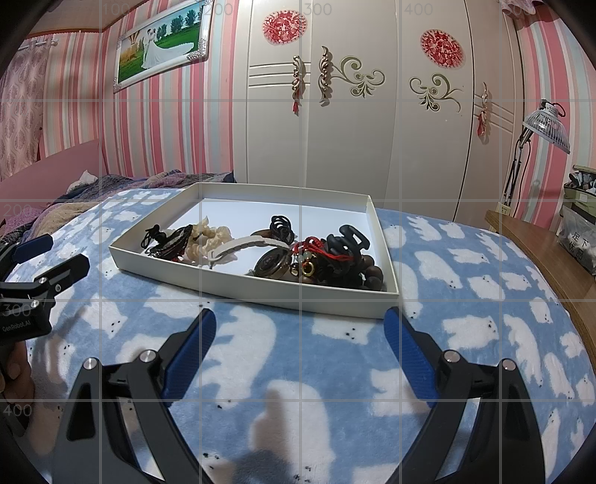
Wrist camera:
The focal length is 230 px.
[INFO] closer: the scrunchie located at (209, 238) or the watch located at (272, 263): the watch
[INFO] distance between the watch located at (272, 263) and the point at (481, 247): 35 centimeters
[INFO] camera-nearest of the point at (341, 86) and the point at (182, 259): the point at (182, 259)
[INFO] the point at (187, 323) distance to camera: 18 centimeters
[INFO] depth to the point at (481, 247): 30 centimeters
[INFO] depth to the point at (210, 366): 15 centimeters
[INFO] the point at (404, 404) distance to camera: 12 centimeters
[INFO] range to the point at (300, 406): 13 centimeters
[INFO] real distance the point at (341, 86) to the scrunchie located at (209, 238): 96 centimeters
